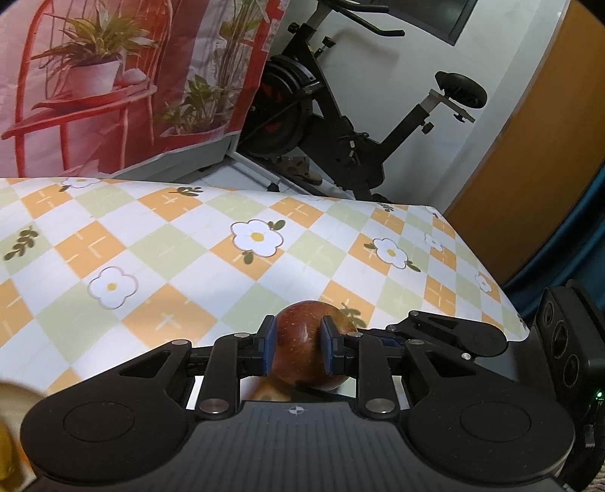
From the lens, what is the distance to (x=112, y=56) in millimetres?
427

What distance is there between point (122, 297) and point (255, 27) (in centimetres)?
100.0

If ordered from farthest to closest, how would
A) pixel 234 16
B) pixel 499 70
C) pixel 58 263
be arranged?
1. pixel 499 70
2. pixel 234 16
3. pixel 58 263

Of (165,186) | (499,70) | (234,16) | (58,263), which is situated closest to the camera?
(58,263)

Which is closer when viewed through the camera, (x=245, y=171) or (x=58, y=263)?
(x=58, y=263)

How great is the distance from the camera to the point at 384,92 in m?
1.115

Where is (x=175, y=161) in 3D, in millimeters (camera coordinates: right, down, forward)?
(-431, -337, 908)

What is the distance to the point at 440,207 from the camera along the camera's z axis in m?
1.273

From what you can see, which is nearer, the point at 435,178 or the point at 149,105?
the point at 149,105

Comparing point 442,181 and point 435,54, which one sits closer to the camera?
point 435,54

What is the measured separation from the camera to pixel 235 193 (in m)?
0.342

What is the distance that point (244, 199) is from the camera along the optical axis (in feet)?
1.097

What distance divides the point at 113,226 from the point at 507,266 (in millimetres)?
971

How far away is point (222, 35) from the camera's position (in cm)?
67.2

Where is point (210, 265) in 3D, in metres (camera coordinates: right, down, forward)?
(-0.077, 0.009, 0.247)

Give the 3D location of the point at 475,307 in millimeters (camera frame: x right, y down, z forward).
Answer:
(261, 74, 347)

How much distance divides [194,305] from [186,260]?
4.9cm

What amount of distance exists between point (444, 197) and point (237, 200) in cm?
123.3

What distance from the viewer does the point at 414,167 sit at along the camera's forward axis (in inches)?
49.09

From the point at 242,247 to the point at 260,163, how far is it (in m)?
1.087

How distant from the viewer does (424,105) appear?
854 millimetres

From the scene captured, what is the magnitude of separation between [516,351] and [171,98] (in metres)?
0.938

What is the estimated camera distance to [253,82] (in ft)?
3.166
